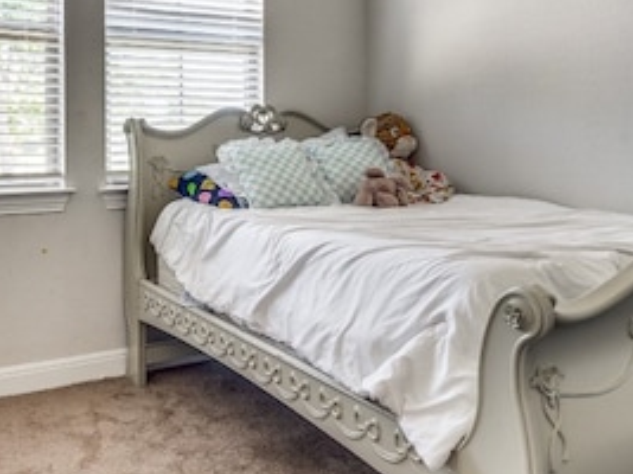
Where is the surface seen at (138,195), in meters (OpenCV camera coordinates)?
(-0.75, -0.18, 2.88)

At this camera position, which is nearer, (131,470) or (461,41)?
(131,470)

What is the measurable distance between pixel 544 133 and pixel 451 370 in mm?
1753

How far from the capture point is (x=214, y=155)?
3.14m

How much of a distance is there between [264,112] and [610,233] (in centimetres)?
172

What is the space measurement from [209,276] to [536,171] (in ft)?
4.75

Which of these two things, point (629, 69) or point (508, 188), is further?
point (508, 188)

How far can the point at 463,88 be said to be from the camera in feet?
10.6

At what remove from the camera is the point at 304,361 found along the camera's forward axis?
1.95 m

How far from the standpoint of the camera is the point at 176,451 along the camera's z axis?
2408mm

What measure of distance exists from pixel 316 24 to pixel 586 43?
4.48 feet

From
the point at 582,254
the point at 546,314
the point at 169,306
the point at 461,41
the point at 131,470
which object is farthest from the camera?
the point at 461,41

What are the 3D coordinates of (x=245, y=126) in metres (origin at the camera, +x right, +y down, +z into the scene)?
(-0.34, -0.53, 3.24)

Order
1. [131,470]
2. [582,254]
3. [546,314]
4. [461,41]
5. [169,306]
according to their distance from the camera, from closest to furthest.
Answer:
[546,314]
[582,254]
[131,470]
[169,306]
[461,41]

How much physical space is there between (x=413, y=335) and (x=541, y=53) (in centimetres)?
179

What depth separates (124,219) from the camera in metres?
3.04

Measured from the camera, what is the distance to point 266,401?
9.46 ft

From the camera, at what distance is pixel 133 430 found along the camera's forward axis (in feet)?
8.42

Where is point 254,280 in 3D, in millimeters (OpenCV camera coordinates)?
(-193, 123, 2141)

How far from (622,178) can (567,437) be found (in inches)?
60.4

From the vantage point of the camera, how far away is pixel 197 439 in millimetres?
2504

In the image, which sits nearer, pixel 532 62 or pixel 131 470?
pixel 131 470

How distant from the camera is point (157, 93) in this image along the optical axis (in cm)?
309
